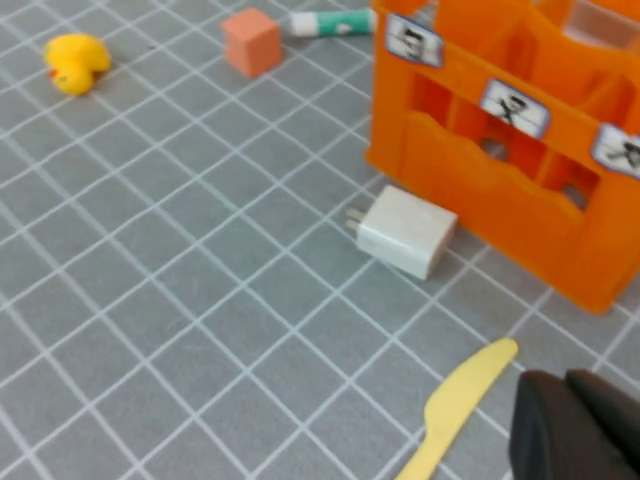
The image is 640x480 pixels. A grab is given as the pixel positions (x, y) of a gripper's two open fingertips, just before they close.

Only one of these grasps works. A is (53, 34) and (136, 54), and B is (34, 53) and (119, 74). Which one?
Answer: B

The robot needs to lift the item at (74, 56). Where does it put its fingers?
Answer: [[42, 60], [103, 74]]

